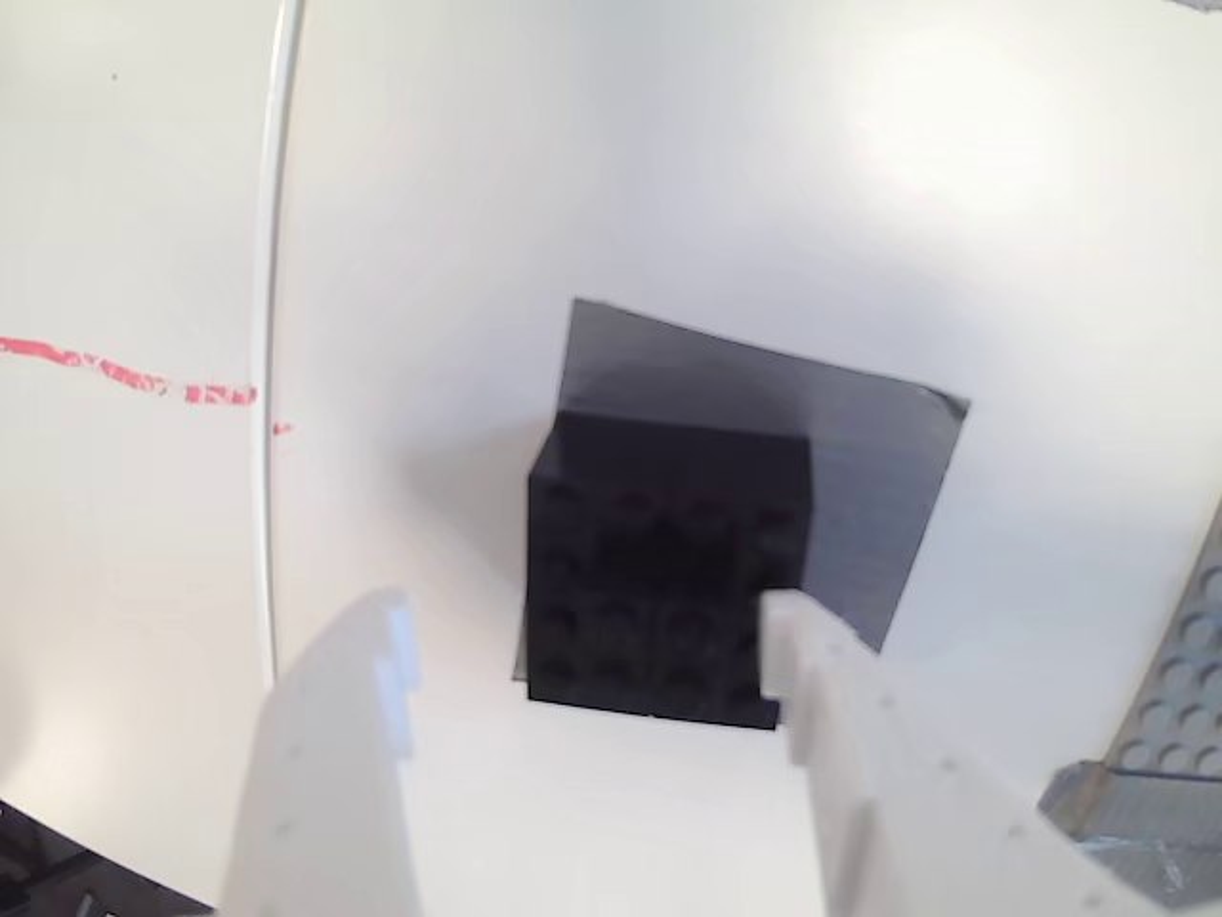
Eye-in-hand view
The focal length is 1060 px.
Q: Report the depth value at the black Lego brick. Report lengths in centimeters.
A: 11.8
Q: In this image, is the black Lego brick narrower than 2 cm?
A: no
